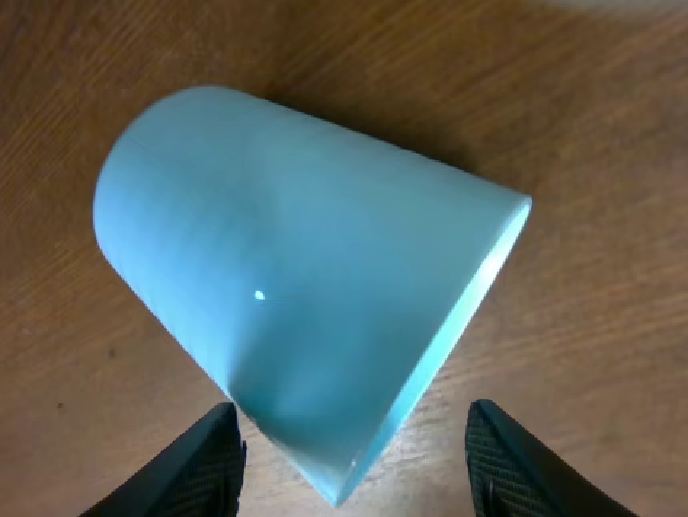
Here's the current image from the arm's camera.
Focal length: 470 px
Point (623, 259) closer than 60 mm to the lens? no
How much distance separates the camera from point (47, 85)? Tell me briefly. From the lens, point (47, 85) is about 183 mm away.
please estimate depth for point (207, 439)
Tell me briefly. From the viewpoint of this photo, point (207, 439) is 76 mm away.
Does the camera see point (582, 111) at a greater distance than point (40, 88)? no
